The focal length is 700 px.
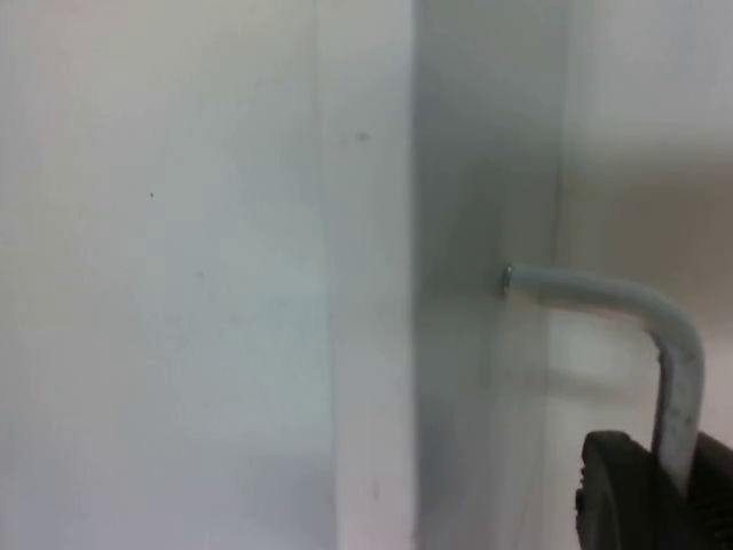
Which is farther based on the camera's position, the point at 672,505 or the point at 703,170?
the point at 703,170

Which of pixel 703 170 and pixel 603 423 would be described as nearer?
pixel 703 170

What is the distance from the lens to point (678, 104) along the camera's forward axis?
136 mm

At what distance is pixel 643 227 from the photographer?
145mm

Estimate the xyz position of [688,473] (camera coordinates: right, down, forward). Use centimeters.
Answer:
(4.8, 2.8, 10.6)

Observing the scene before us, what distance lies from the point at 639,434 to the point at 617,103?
71 millimetres

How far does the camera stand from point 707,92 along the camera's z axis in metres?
0.133

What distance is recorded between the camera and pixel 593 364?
0.157m

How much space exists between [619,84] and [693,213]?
30 mm

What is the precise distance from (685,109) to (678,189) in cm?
1.5

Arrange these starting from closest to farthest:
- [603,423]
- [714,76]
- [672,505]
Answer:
[672,505], [714,76], [603,423]

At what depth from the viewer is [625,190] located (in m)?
0.145

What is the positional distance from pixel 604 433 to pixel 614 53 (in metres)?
0.074

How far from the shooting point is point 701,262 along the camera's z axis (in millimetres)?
141

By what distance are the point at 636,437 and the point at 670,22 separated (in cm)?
8.6

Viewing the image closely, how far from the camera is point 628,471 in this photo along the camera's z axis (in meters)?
0.101

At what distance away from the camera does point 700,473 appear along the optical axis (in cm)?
10.7

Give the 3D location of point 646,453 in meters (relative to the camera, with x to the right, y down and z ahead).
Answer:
(0.042, 0.025, 0.107)

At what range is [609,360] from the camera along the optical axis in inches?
6.09

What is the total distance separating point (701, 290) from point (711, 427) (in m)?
0.029

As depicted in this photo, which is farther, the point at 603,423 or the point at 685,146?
the point at 603,423

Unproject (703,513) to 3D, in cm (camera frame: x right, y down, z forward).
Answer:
(4.8, 3.3, 10.3)

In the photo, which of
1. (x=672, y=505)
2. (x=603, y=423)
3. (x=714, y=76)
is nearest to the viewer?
(x=672, y=505)
